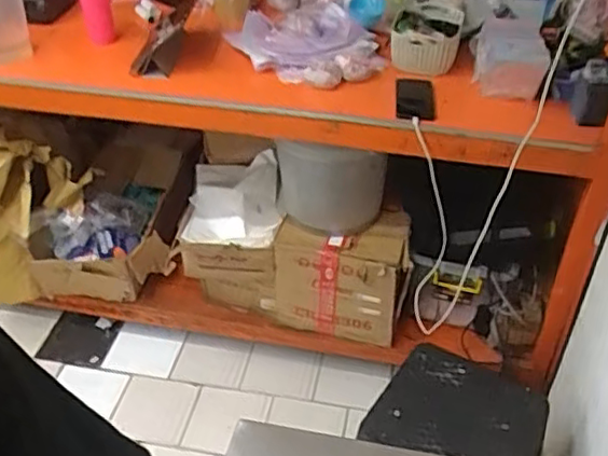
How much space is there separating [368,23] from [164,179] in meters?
0.86

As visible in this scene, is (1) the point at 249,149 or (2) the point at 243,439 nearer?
(2) the point at 243,439

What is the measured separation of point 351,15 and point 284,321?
89.0 cm

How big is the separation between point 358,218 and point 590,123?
63.5 centimetres

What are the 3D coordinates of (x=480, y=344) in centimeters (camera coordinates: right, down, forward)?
(47.1, 31.1, 177.8)

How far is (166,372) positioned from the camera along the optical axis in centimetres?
198.4

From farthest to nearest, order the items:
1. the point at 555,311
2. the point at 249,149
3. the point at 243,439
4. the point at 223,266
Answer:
the point at 249,149 > the point at 223,266 > the point at 555,311 > the point at 243,439

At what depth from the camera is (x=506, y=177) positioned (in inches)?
55.78

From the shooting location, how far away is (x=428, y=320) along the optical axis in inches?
71.47

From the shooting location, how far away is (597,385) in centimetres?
122.3

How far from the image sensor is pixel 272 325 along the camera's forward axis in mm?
1894

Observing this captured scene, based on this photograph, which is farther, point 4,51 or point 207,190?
point 207,190

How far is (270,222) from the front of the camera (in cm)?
184.2

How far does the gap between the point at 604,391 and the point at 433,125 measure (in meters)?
0.62

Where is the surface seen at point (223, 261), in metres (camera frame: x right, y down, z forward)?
(-0.217, 0.090, 1.808)

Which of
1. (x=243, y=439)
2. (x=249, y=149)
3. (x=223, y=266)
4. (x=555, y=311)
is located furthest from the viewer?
(x=249, y=149)

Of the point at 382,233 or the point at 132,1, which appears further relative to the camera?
the point at 132,1

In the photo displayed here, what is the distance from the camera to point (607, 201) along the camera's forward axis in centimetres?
136.1

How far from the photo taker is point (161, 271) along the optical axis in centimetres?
198.9

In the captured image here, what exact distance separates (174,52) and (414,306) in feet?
2.87

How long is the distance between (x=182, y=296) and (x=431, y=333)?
71.9 centimetres

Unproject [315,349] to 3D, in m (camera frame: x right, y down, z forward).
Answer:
(0.032, 0.347, 1.899)

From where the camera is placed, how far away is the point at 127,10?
6.721ft
